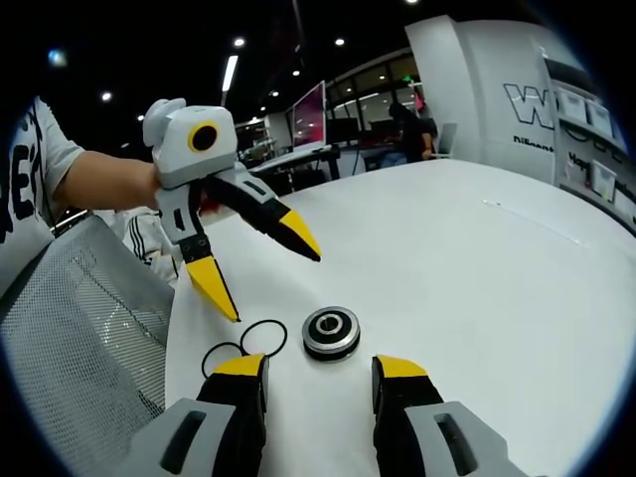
**Question:** Tell me the distance from the camera to the point at (378, 166).
**Answer:** 169.4 centimeters.

**Question:** Verify: the point at (220, 260) has smaller depth from the camera than the point at (192, 373).
**Answer:** Nope.

**Question:** is the point at (399, 254) more distant from the lens than the point at (335, 426)
**Answer:** Yep.

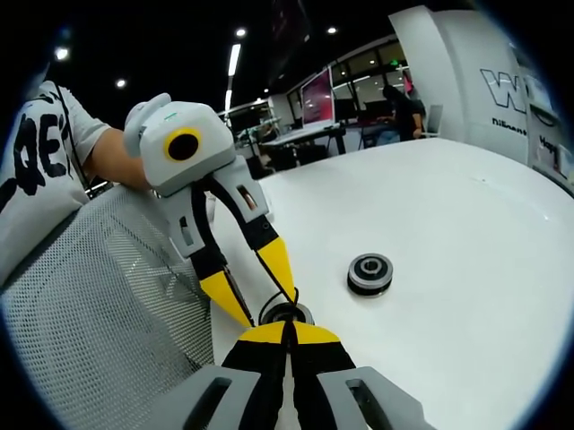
**Question:** Tell me the distance from the camera to the point at (271, 100).
**Answer:** 372.2 centimeters.

**Question:** Verify: the point at (213, 178) has smaller depth from the camera than the point at (300, 231).
**Answer:** Yep.

**Question:** is the point at (301, 270) more distant from the lens than the point at (221, 177)
**Answer:** Yep.

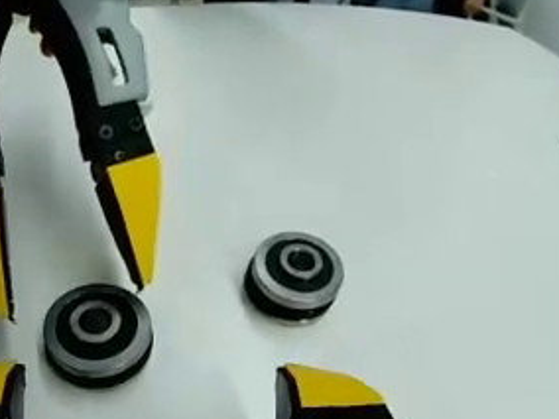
**Question:** Tell me the distance from the camera to the point at (412, 276).
**Answer:** 22.0 centimeters.

**Question:** is the point at (148, 16) more distant from the lens than the point at (256, 414)
**Answer:** Yep.

